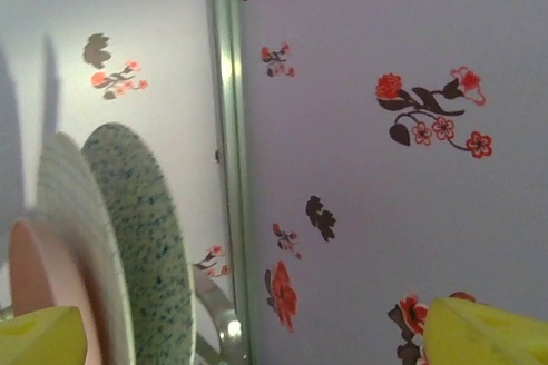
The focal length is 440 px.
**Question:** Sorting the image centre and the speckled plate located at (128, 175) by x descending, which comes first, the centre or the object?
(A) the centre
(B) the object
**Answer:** (A) the centre

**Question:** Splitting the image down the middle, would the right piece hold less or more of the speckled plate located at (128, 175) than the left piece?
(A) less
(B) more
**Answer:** (A) less

